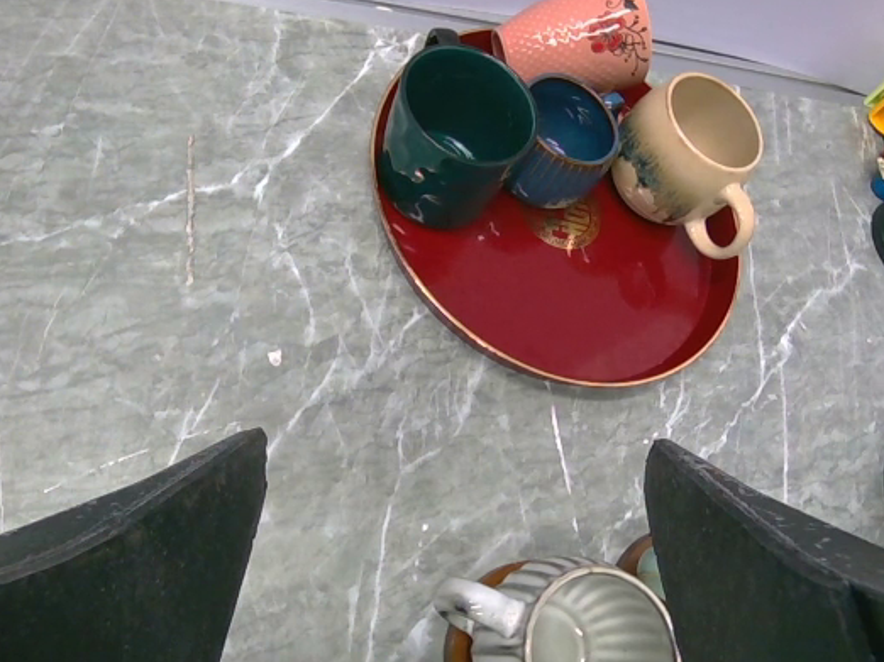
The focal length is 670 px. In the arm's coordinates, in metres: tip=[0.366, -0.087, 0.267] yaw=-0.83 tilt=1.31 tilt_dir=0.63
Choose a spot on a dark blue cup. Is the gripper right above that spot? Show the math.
Dark blue cup: at (563, 97)
Going straight down, the gripper lands at: (307, 572)
Gap right in the picture ≈ 0.135 m
Gap up in the picture ≈ 0.329 m
Picture right, in the arm's axes = (cos(yaw), sin(yaw)) = (cos(-0.83), sin(-0.83)) = (0.675, -0.738)
Picture up, in the arm's axes = (-sin(yaw), cos(yaw)) = (0.738, 0.675)
Move = gap right × picture right + gap up × picture up = 0.135 × (0.675, -0.738) + 0.329 × (0.738, 0.675) = (0.334, 0.122) m
New position = tip + move = (0.366, -0.087) + (0.334, 0.122) = (0.700, 0.035) m
Distance to move = √(0.334² + 0.122²) = 0.356 m
Lined up (within 0.02 m)? 0.356 ≥ 0.02, so no
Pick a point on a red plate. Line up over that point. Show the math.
Red plate: at (590, 295)
Going straight down, the gripper lands at: (307, 572)
Gap right in the picture ≈ 0.181 m
Gap up in the picture ≈ 0.205 m
Picture right, in the arm's axes = (cos(yaw), sin(yaw)) = (cos(-0.83), sin(-0.83)) = (0.675, -0.738)
Picture up, in the arm's axes = (-sin(yaw), cos(yaw)) = (0.738, 0.675)
Move = gap right × picture right + gap up × picture up = 0.181 × (0.675, -0.738) + 0.205 × (0.738, 0.675) = (0.273, 0.005) m
New position = tip + move = (0.366, -0.087) + (0.273, 0.005) = (0.639, -0.082) m
Distance to move = √(0.273² + 0.005²) = 0.273 m
Lined up before moving (within 0.02 m)? 0.273 ≥ 0.02, so no
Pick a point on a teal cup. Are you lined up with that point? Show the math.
Teal cup: at (461, 117)
Going straight down, the gripper lands at: (307, 572)
Gap right in the picture ≈ 0.063 m
Gap up in the picture ≈ 0.297 m
Picture right, in the arm's axes = (cos(yaw), sin(yaw)) = (cos(-0.83), sin(-0.83)) = (0.675, -0.738)
Picture up, in the arm's axes = (-sin(yaw), cos(yaw)) = (0.738, 0.675)
Move = gap right × picture right + gap up × picture up = 0.063 × (0.675, -0.738) + 0.297 × (0.738, 0.675) = (0.262, 0.154) m
New position = tip + move = (0.366, -0.087) + (0.262, 0.154) = (0.628, 0.067) m
Distance to move = √(0.262² + 0.154²) = 0.304 m
Lined up (within 0.02 m)? 0.304 ≥ 0.02, so no
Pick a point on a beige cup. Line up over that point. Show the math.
Beige cup: at (698, 114)
Going straight down, the gripper lands at: (307, 572)
Gap right in the picture ≈ 0.243 m
Gap up in the picture ≈ 0.339 m
Picture right, in the arm's axes = (cos(yaw), sin(yaw)) = (cos(-0.83), sin(-0.83)) = (0.675, -0.738)
Picture up, in the arm's axes = (-sin(yaw), cos(yaw)) = (0.738, 0.675)
Move = gap right × picture right + gap up × picture up = 0.243 × (0.675, -0.738) + 0.339 × (0.738, 0.675) = (0.414, 0.049) m
New position = tip + move = (0.366, -0.087) + (0.414, 0.049) = (0.780, -0.038) m
Distance to move = √(0.414² + 0.049²) = 0.417 m
Lined up before moving (within 0.02 m)? 0.417 ≥ 0.02, so no
